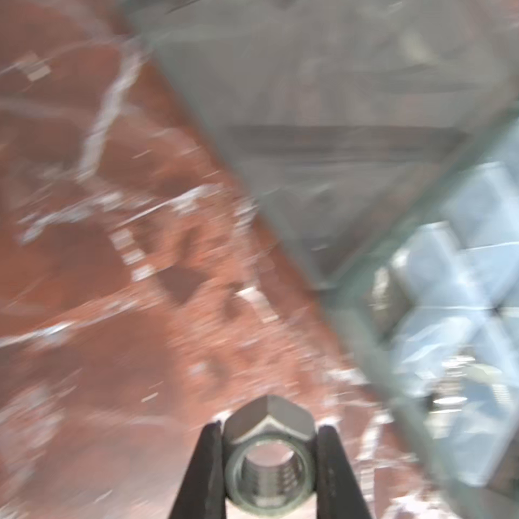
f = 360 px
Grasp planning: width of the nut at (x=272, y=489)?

1.9cm.

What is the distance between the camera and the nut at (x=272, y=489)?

7.4cm.

